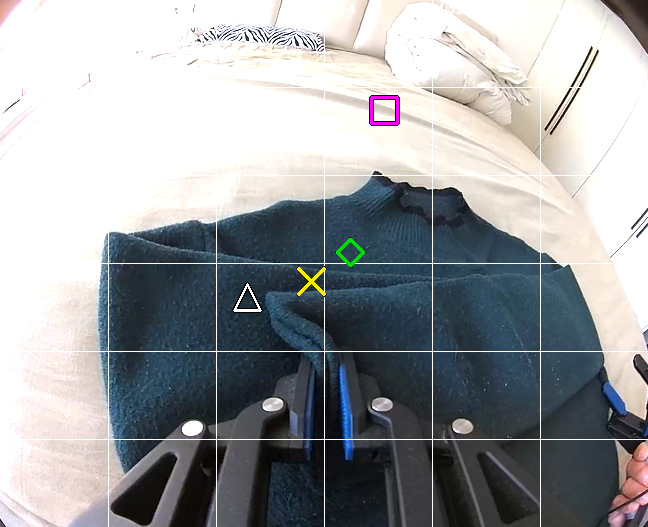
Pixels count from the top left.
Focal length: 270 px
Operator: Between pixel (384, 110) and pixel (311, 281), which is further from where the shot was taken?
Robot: Pixel (384, 110)
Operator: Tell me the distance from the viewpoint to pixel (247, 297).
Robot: 4.9 inches
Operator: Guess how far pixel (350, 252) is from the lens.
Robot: 6.6 inches
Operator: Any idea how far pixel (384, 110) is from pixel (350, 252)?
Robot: 15.7 inches
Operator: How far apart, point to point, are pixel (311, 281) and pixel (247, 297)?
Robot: 1.3 inches
